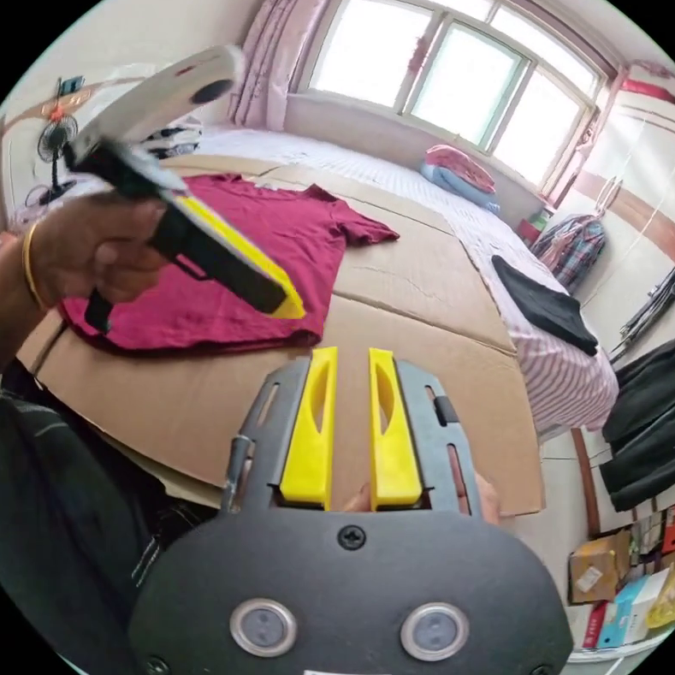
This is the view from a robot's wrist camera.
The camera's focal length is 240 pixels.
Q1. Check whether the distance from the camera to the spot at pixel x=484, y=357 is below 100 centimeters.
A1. yes

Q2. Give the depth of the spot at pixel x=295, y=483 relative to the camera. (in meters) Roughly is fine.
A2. 0.06 meters

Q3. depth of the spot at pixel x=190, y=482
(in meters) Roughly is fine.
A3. 0.19 meters

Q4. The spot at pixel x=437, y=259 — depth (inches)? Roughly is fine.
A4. 25 inches

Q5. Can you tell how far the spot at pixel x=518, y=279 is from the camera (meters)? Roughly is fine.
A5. 0.79 meters

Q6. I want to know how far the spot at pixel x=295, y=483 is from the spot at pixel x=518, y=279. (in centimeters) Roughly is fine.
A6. 107 centimeters

